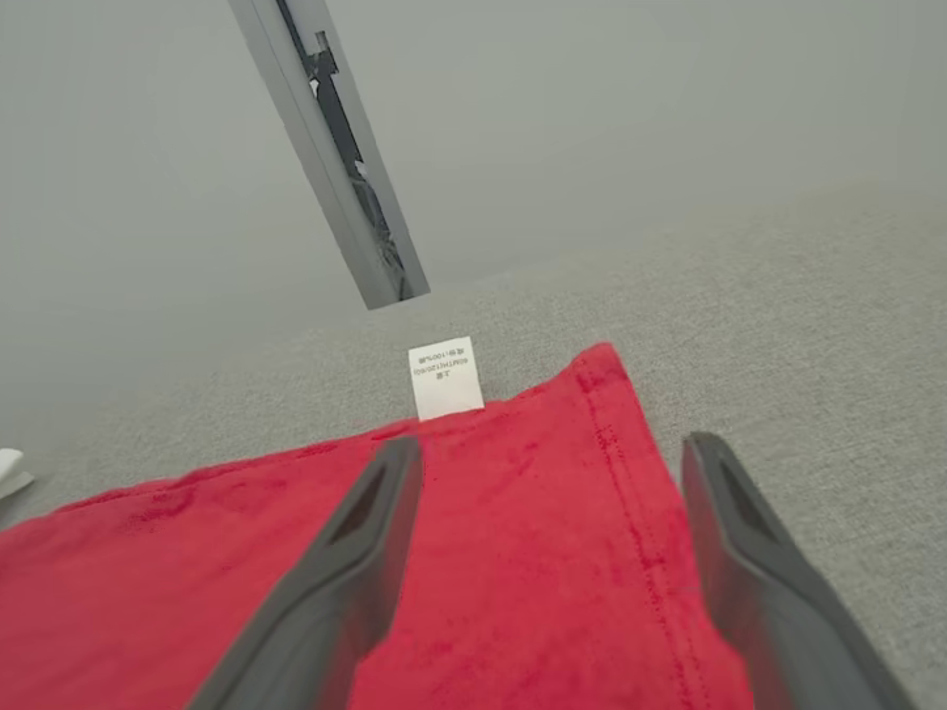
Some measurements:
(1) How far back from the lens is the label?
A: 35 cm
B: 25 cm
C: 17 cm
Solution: B
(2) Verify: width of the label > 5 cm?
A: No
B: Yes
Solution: A
